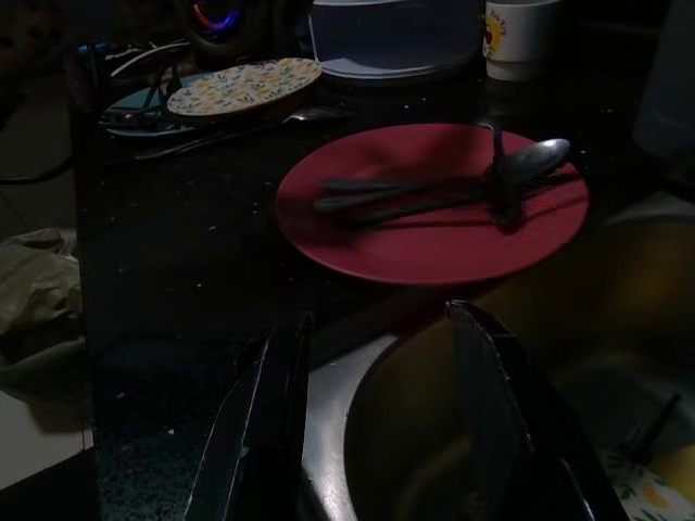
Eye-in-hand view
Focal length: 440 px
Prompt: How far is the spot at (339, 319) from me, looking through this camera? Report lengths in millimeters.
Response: 262 mm

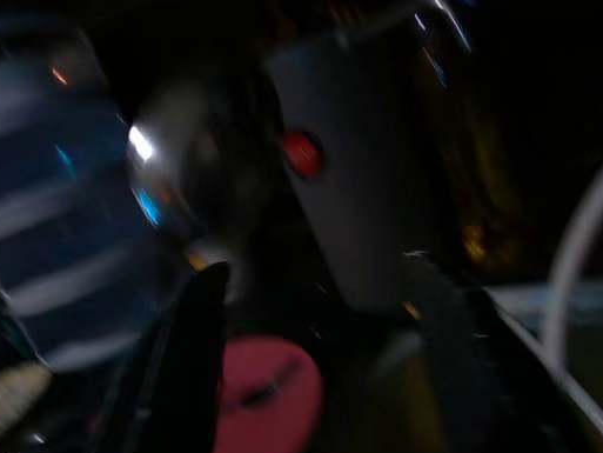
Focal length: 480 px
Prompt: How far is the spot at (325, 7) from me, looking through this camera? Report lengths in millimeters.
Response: 464 mm

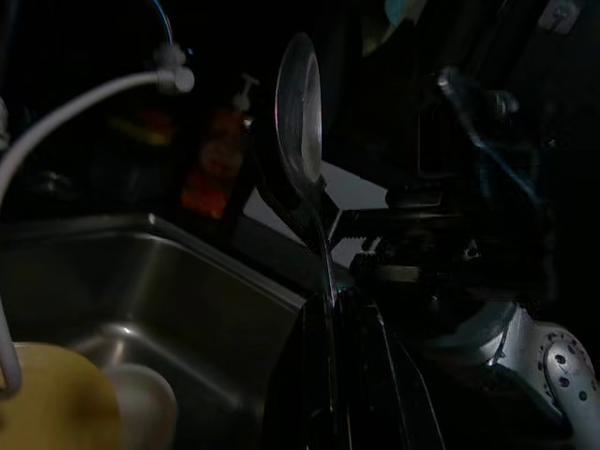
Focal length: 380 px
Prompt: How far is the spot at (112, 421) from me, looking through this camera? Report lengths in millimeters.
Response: 396 mm

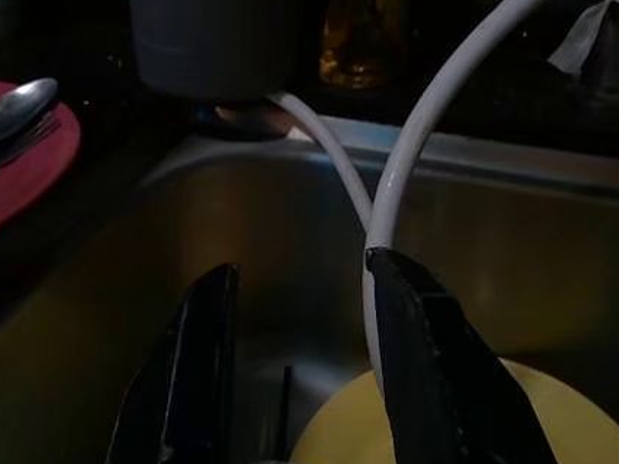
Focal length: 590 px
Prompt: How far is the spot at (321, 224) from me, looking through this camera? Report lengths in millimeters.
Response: 379 mm

